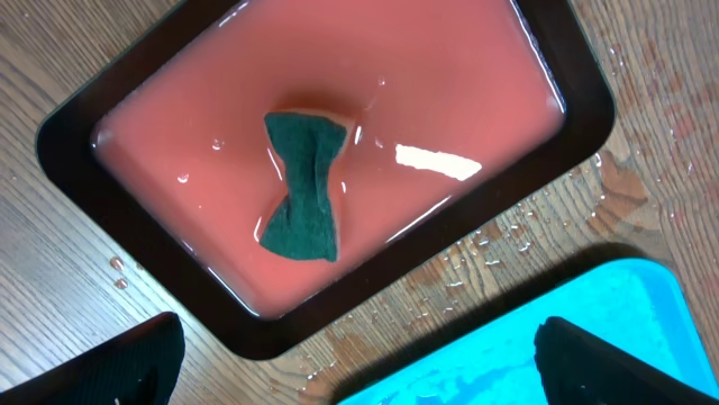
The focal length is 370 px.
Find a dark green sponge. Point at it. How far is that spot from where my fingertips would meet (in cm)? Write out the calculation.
Where the fingertips would meet: at (357, 333), depth ≈ 9.5 cm
Dark green sponge: at (308, 136), depth ≈ 20.2 cm
Ahead = object depth − fingertip depth = 20.2 − 9.5 = 10.7 cm
Right of the fingertips ≈ -2.8 cm
Down from the fingertips ≈ -7.1 cm
Total distance = √(ahead² + right² + down²) = √(10.7² + (-2.8)² + (-7.1)²) = 13.1 cm
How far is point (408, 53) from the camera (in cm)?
21.3
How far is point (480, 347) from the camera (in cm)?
29.0
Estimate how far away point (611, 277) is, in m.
0.272
